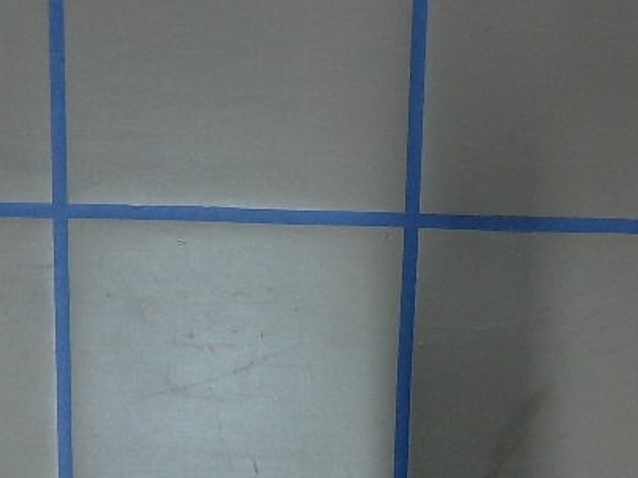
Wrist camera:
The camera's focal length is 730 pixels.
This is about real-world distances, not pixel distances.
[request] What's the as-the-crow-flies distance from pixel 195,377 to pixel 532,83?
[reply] distance from pixel 195,377 to pixel 532,83 is roughly 30.6 cm
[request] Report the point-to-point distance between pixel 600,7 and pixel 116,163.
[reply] The 3D distance between pixel 600,7 and pixel 116,163 comes to 33.8 cm.
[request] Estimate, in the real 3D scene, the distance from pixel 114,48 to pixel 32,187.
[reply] Measured point to point, pixel 114,48 and pixel 32,187 are 10.8 cm apart.
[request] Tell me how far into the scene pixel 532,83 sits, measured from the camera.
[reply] Pixel 532,83 sits 49.2 cm from the camera.
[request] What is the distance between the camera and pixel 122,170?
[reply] Pixel 122,170 lies at roughly 50.6 cm from the camera.
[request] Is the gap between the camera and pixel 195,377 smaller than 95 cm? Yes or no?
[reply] Yes.
